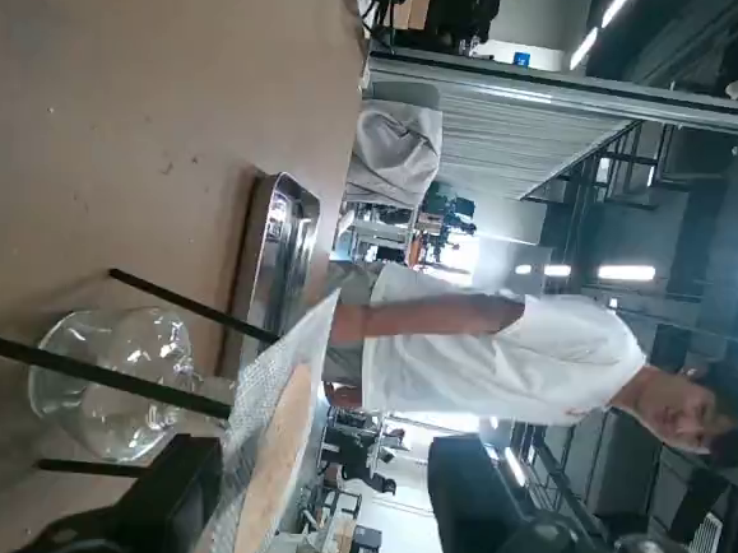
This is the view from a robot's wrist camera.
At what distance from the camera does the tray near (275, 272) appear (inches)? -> Looks like 22.8 inches.
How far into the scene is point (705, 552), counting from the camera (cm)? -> I'd say 349.8 centimetres.
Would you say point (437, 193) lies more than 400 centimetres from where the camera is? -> Yes.
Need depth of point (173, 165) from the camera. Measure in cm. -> I'd say 31.6 centimetres.
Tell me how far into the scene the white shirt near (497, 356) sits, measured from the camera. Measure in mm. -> 1143 millimetres.
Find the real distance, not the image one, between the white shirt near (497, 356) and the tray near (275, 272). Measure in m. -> Just about 0.721 metres.
